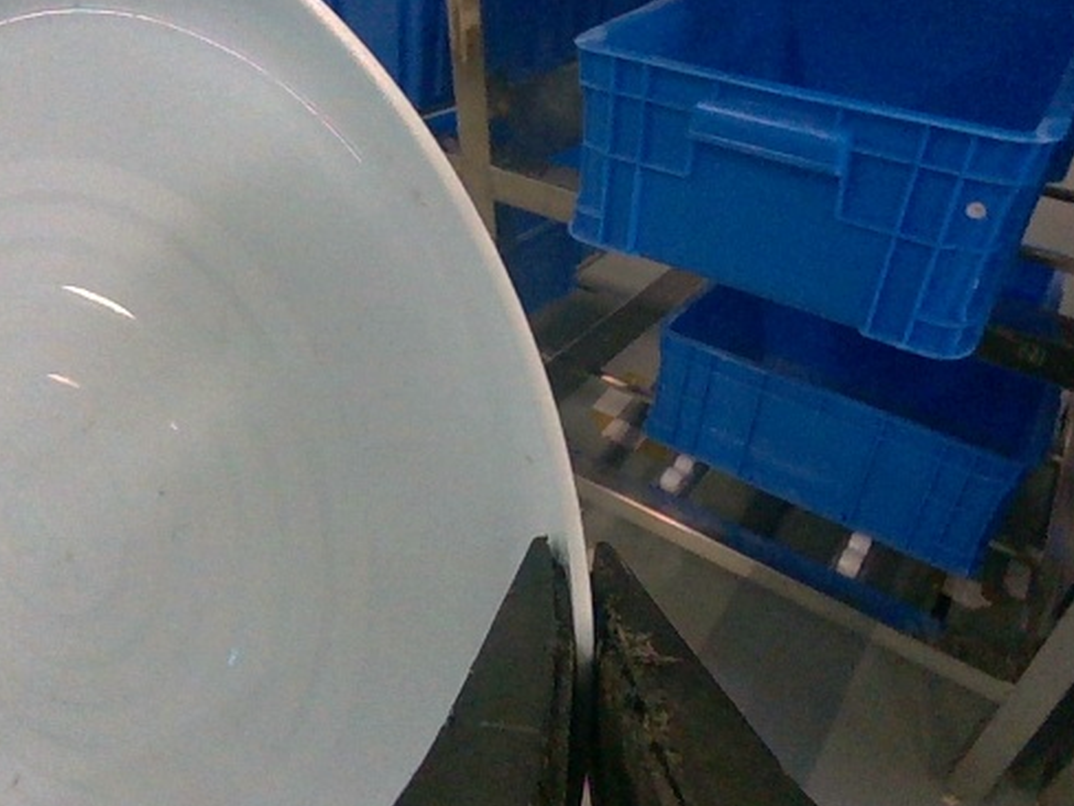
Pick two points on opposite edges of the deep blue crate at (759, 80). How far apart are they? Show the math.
Physical span ≈ 32.5 cm
Opposite edges: (602, 28), (1051, 178)
Apparent span = √((1051 - 602)² + (178 - 28)²) = 473 px
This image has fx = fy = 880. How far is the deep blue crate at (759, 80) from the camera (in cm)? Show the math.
Distance from the camera = focal length × physical span / apparent span = 880 × 32.5 / 473 = 60.5 cm
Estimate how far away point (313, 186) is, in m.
0.11
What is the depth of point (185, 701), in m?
0.13
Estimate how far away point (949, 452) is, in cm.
91.4
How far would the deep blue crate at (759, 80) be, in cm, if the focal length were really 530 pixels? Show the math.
Distance from the camera = focal length × physical span / apparent span = 530 × 32.5 / 473 = 36.4 cm
